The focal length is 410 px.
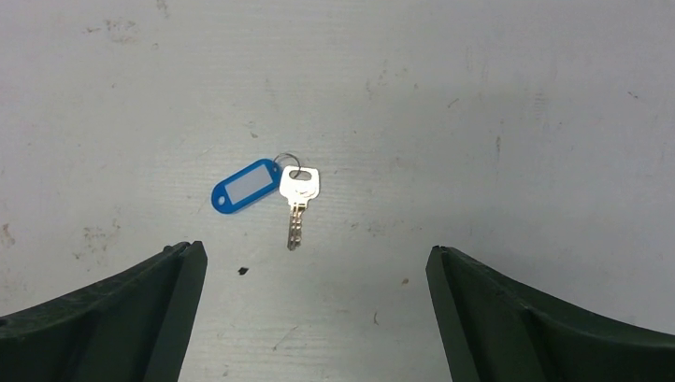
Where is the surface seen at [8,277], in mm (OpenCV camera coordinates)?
(-224, 59, 264)

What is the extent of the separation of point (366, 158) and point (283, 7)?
0.373ft

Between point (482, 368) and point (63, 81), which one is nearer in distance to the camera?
point (482, 368)

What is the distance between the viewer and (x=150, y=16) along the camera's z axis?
0.272 metres

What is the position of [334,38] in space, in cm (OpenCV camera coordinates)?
(-0.2, -9.8, 26.4)

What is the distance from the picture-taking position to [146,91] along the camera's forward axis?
0.879ft

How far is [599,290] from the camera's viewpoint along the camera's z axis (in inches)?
9.61

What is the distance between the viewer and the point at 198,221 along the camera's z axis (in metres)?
0.260

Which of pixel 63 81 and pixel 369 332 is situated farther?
pixel 63 81

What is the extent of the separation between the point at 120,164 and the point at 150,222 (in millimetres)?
45

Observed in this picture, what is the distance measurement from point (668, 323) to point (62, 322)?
11.93 inches

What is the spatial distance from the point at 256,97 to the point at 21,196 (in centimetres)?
17.6

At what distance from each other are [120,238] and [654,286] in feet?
1.093

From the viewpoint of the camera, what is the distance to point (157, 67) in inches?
10.58

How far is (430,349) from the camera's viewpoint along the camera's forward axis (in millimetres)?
246

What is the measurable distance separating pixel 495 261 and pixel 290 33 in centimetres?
19.4

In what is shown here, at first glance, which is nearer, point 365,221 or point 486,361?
point 486,361

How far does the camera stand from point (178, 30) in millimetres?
270

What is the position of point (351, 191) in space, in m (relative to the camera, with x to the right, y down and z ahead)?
(0.008, 0.001, 0.256)

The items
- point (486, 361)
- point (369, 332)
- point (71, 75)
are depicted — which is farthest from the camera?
point (71, 75)

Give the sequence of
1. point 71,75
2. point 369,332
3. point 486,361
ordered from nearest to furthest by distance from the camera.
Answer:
point 486,361 < point 369,332 < point 71,75

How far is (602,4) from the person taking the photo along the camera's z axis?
257 millimetres

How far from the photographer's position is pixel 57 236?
10.39 inches
